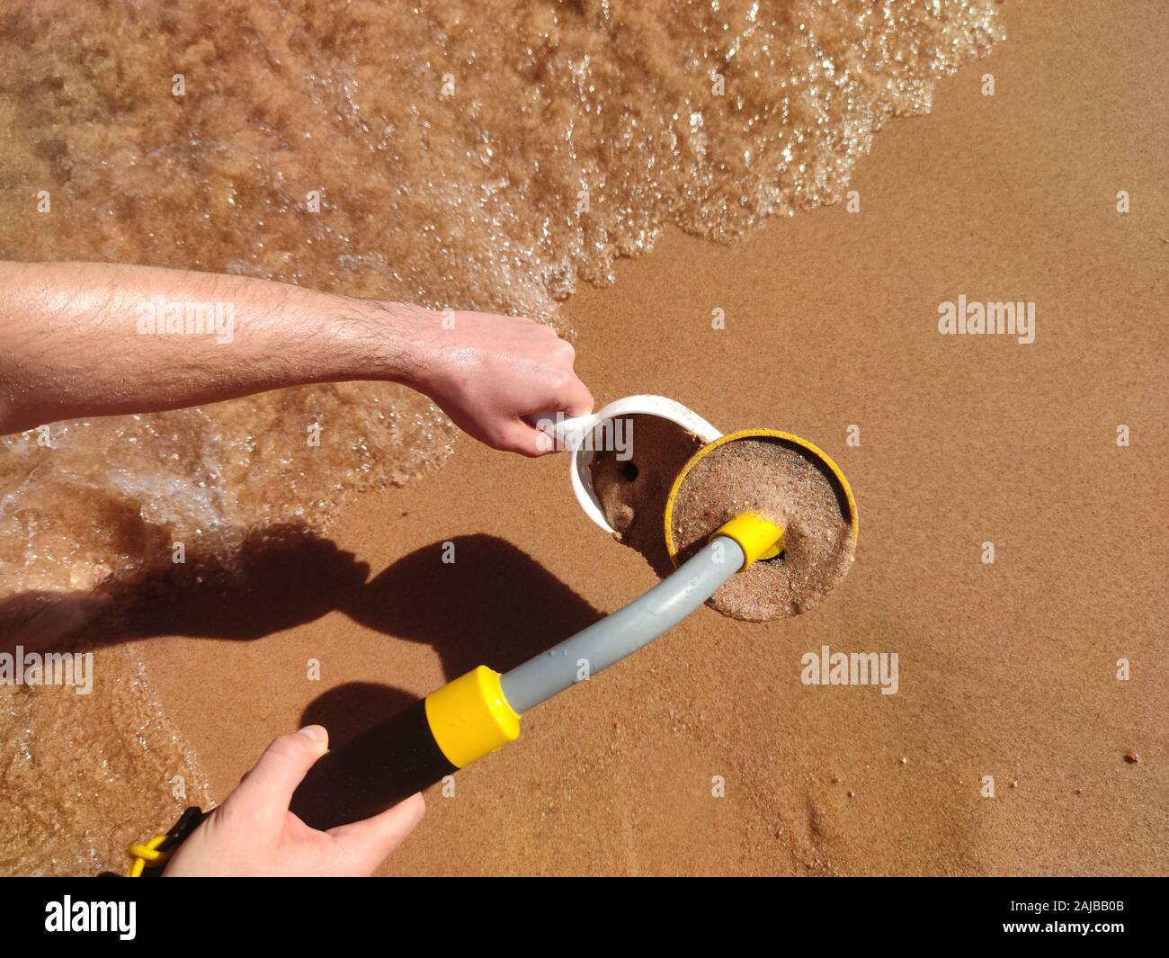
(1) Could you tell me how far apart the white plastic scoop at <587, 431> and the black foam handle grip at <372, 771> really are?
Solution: around 29.0cm
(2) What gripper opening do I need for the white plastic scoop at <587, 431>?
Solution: around 10.1cm
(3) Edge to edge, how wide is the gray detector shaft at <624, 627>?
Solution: around 2.7cm
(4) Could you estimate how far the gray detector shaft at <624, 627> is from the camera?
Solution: around 71.4cm
